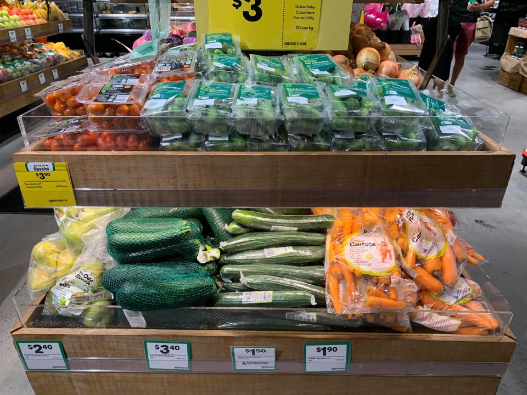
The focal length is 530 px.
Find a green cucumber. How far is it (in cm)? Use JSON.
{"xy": [267, 325], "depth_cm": 139.3}
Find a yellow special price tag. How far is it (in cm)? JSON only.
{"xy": [45, 184], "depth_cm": 122.0}
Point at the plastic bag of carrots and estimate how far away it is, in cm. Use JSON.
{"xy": [366, 269], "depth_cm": 134.9}
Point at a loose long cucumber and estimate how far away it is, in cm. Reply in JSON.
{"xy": [271, 240], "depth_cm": 154.7}
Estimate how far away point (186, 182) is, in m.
1.219
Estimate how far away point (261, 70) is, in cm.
142.5
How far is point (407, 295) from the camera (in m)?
1.357
